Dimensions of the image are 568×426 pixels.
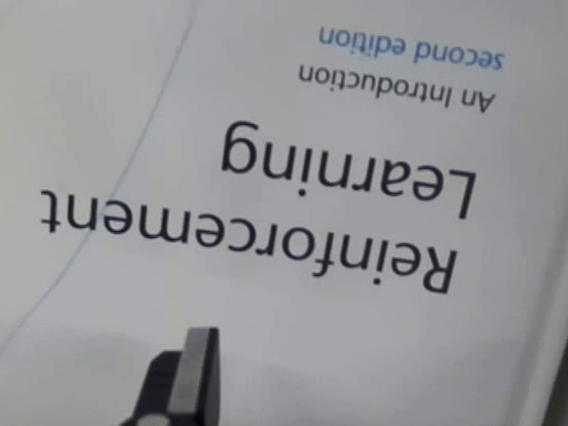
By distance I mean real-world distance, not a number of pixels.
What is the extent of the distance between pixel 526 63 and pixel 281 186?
6.1 cm

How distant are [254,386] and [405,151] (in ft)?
0.23

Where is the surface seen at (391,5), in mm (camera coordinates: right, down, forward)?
(23, -45, 157)

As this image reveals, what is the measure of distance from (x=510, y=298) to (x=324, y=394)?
0.05m

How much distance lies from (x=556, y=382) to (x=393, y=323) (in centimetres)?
4.6

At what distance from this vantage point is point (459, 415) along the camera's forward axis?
0.18 metres

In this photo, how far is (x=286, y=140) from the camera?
164 millimetres

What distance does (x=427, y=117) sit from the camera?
0.532 ft

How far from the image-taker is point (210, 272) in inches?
6.75

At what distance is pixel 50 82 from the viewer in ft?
0.53

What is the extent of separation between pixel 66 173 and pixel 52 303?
0.110ft

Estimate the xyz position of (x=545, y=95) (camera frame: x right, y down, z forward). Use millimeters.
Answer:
(58, -26, 161)

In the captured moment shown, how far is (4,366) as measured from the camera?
0.584 feet

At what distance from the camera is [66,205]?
0.552 ft

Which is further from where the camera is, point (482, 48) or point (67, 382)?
point (67, 382)

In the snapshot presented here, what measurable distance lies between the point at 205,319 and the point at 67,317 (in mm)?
35

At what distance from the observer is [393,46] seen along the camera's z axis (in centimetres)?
15.9

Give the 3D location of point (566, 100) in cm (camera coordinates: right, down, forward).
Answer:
(6.3, -2.5, 16.1)

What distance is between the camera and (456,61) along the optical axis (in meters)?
0.16
